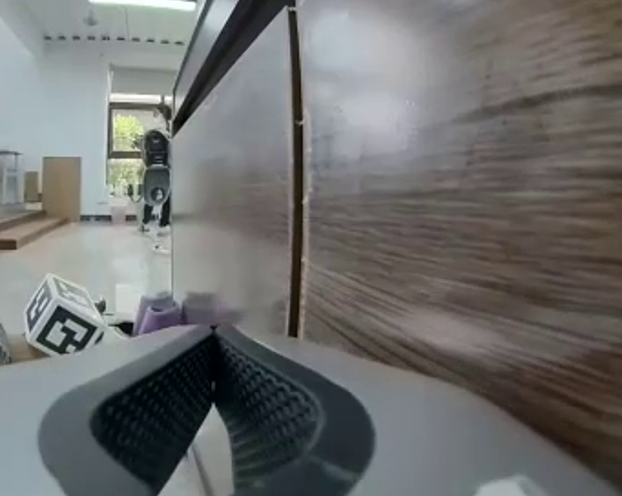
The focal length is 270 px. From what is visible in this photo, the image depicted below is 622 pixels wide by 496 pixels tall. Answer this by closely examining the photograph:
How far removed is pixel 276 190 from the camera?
0.122m

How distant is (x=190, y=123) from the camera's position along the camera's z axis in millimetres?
268

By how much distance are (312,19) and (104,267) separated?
2.073m

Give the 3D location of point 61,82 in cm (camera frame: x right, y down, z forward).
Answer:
(-356.8, -237.8, 243.6)

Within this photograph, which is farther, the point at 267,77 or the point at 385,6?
the point at 267,77

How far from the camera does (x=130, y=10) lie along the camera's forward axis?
2.109 meters

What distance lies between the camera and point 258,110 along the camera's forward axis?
0.419ft

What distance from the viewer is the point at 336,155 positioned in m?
0.092

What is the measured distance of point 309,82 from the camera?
9.4 centimetres

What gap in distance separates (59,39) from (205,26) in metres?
4.921

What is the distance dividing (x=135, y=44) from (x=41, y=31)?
152.5 centimetres

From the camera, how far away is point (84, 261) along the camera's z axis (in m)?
1.599

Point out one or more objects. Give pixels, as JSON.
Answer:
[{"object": "cabinet", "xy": [546, 155]}]

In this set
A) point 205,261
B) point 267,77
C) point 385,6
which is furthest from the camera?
point 205,261

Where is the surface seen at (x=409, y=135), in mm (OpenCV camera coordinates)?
(29, -30, 76)

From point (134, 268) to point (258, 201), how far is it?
1897mm

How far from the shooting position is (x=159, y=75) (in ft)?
11.057

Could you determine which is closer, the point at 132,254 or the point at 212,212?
the point at 212,212
